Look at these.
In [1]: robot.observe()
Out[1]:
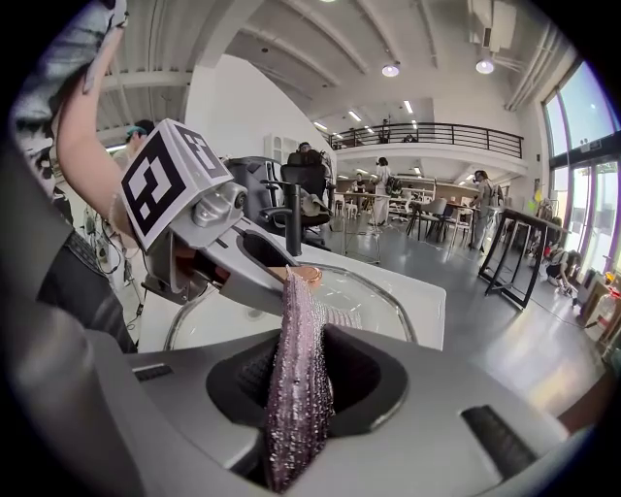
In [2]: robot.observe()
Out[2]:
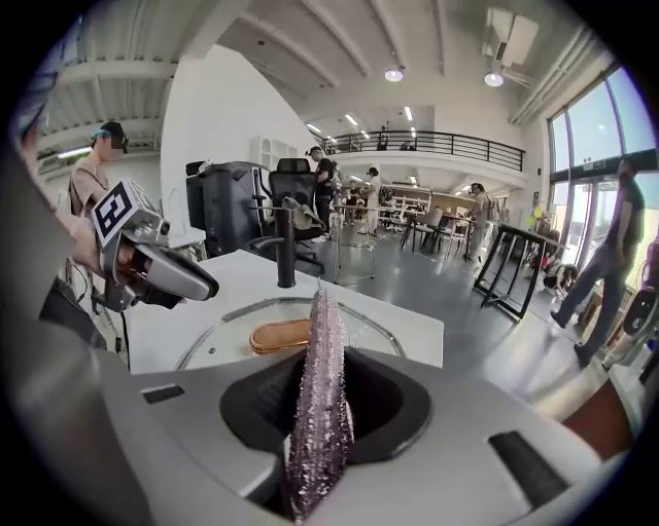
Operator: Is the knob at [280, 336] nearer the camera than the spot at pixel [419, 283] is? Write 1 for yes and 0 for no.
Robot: 1
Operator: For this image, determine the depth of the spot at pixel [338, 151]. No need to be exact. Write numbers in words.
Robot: Four hundred seventy-six centimetres.
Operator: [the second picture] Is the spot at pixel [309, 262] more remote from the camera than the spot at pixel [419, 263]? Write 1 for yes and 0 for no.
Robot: 0
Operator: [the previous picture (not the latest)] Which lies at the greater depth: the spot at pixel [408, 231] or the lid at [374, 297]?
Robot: The spot at pixel [408, 231].
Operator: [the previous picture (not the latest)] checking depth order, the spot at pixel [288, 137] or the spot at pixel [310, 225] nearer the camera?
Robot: The spot at pixel [310, 225].
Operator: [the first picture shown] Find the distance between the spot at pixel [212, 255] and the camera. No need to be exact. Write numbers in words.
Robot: Nine centimetres.
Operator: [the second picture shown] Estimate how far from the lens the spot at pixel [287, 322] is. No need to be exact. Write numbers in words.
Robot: Sixteen centimetres.
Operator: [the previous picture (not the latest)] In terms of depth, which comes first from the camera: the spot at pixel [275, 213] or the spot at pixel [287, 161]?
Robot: The spot at pixel [275, 213].
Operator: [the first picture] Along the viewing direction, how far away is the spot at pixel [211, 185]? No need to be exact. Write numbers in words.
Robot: Eight centimetres.
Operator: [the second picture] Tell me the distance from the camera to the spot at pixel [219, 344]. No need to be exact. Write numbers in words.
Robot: Eighteen centimetres.
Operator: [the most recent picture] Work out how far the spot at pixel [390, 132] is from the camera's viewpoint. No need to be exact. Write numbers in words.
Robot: Four hundred thirteen centimetres.
